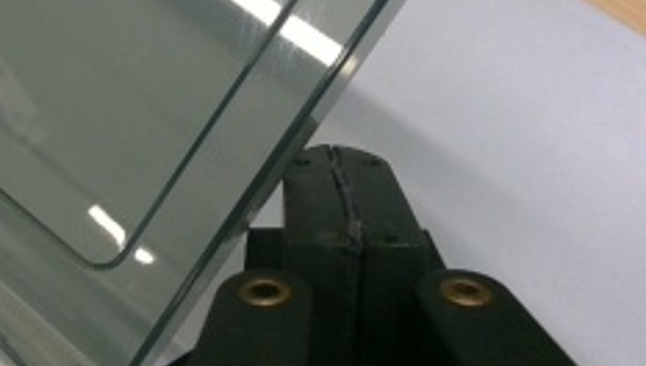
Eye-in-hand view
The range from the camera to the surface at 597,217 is 14.7 centimeters.
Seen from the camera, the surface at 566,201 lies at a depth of 14.8 centimeters.
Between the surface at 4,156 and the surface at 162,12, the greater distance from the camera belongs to the surface at 162,12.
